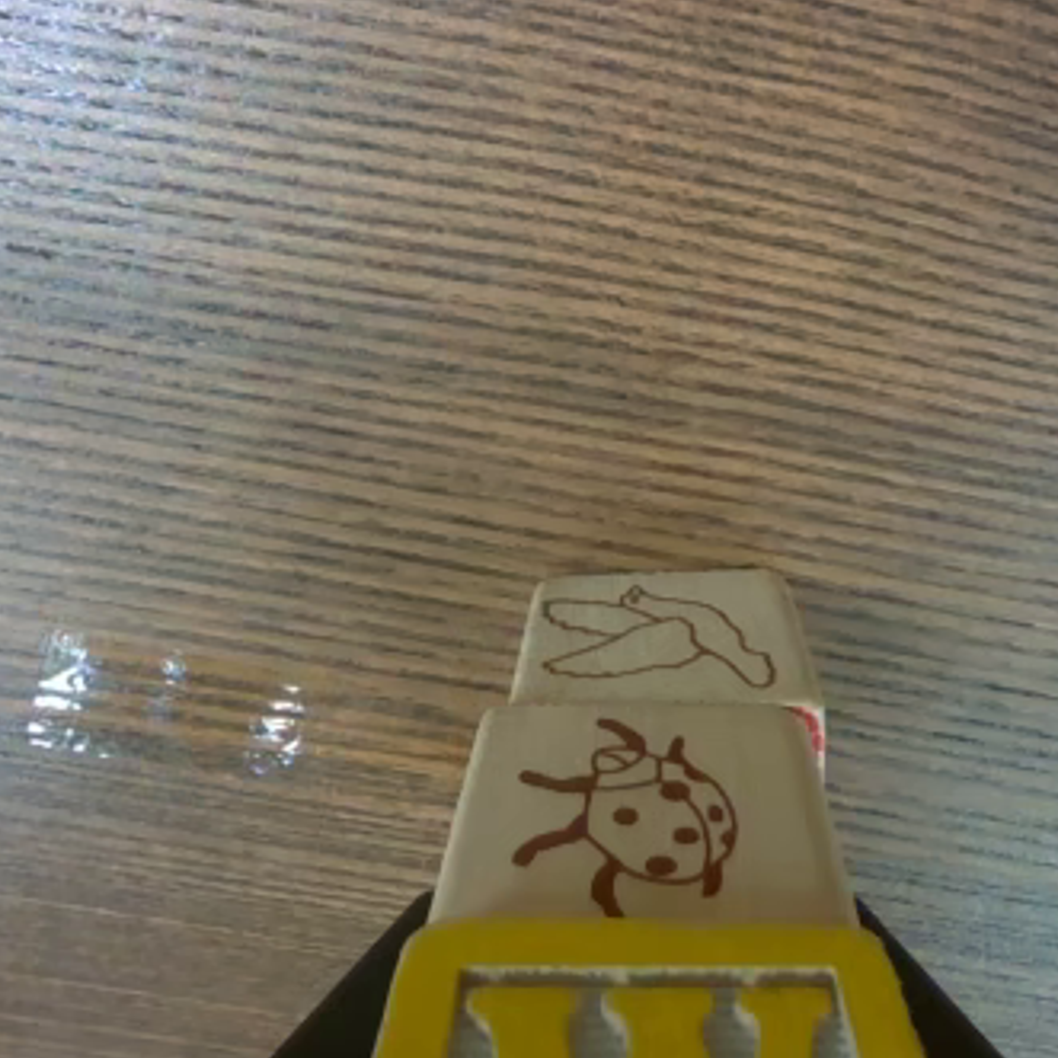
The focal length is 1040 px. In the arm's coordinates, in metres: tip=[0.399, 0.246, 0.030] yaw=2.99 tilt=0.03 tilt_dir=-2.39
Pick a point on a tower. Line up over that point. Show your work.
Tower: at (653, 759)
Spot straight below the gripper: (636, 716)
Gap right in the image ≈ 0.001 m
Gap up in the image ≈ 0.021 m, after correcting for the viewing angle (in raw pixels, the point is below the landing spot)
Image right, in the arm's axes = (cos(yaw), sin(yaw)) = (cos(2.99), sin(2.99)) = (-0.989, 0.151)
Image up, in the arm's axes = (-sin(yaw), cos(yaw)) = (-0.151, -0.989)
Move = gap right · image right + gap up · image up = 0.001 · (-0.989, 0.151) + 0.021 · (-0.151, -0.989) = (-0.004, -0.021) m
Goal = tip + move = (0.399, 0.246) + (-0.004, -0.021) = (0.395, 0.225) m
Distance to move = √((-0.004)² + (-0.021)²) = 0.021 m
Lined up already (within 0.02 m)? 0.021 ≥ 0.02, so no
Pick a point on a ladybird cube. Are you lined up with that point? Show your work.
Ladybird cube: at (650, 839)
Spot straight below the gripper: (636, 716)
Gap right in the image ≈ 0.000 m
Gap up in the image ≈ 0.021 m, after correcting for the viewing angle (in raw pixels, the point is below the landing spot)
Image right, in the arm's axes = (cos(yaw), sin(yaw)) = (cos(2.99), sin(2.99)) = (-0.989, 0.151)
Image up, in the arm's axes = (-sin(yaw), cos(yaw)) = (-0.151, -0.989)
Move = gap right · image right + gap up · image up = 0.000 · (-0.989, 0.151) + 0.021 · (-0.151, -0.989) = (-0.003, -0.021) m
Goal = tip + move = (0.399, 0.246) + (-0.003, -0.021) = (0.396, 0.225) m
Distance to move = √((-0.003)² + (-0.021)²) = 0.021 m
Lined up (within 0.02 m)? 0.021 ≥ 0.02, so no
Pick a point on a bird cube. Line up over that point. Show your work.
Bird cube: at (660, 634)
Spot straight below the gripper: (636, 716)
Gap right in the image ≈ 0.002 m
Gap up in the image ≈ 0.021 m
Image right, in the arm's axes = (cos(yaw), sin(yaw)) = (cos(2.99), sin(2.99)) = (-0.989, 0.151)
Image up, in the arm's axes = (-sin(yaw), cos(yaw)) = (-0.151, -0.989)
Move = gap right · image right + gap up · image up = 0.002 · (-0.989, 0.151) + 0.021 · (-0.151, -0.989) = (-0.005, -0.020) m
Goal = tip + move = (0.399, 0.246) + (-0.005, -0.020) = (0.394, 0.226) m
Distance to move = √((-0.005)² + (-0.020)²) = 0.021 m
Lined up already (within 0.02 m)? 0.021 ≥ 0.02, so no
